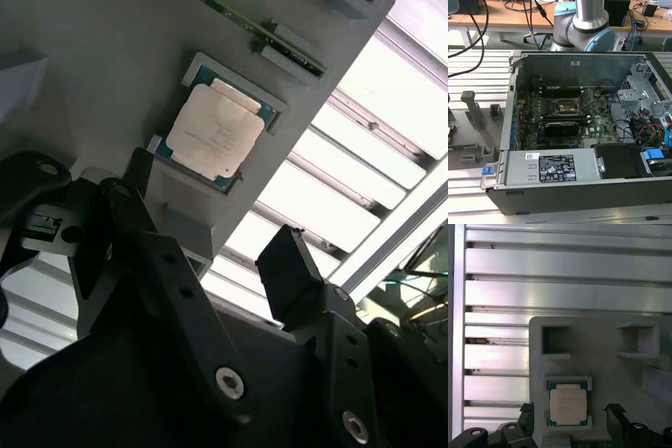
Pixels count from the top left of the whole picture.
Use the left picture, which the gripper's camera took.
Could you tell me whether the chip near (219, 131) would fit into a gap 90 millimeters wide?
Yes
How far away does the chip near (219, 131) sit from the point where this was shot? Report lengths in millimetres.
196 millimeters
